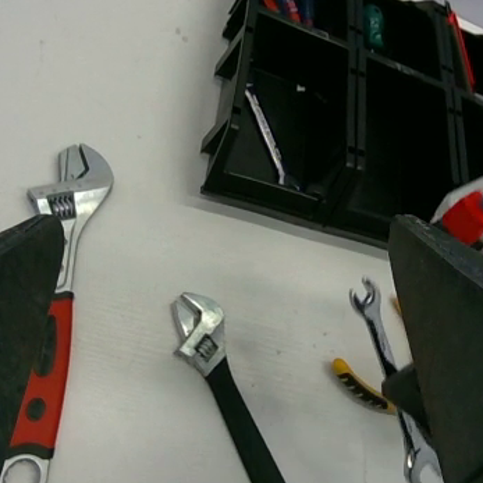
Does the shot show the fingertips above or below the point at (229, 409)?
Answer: above
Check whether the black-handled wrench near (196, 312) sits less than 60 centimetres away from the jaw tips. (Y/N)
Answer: Y
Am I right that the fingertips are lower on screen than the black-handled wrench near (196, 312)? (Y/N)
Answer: N
